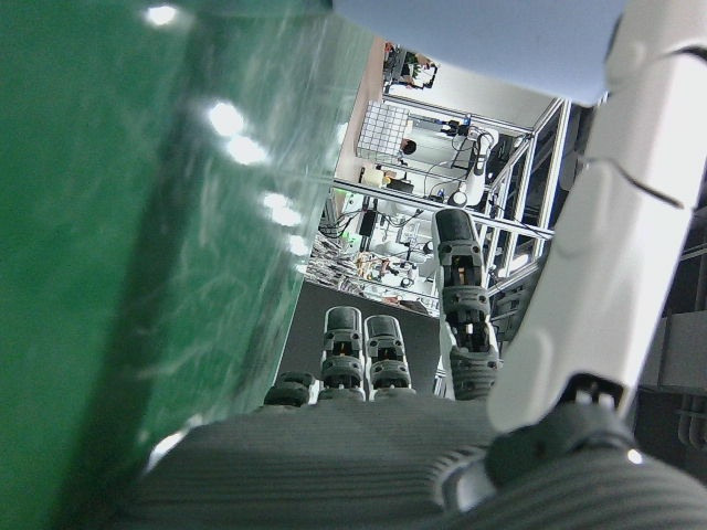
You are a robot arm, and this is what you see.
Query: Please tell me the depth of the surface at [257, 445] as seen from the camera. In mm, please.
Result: About 81 mm.
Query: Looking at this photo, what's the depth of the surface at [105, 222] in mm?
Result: Roughly 60 mm.
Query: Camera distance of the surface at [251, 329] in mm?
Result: 213 mm, roughly.
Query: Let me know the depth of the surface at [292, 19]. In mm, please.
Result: Close to 113 mm.
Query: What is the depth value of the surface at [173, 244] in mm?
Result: Depth: 83 mm.
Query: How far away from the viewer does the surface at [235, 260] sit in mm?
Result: 128 mm.
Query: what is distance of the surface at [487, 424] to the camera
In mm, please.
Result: Depth: 85 mm.
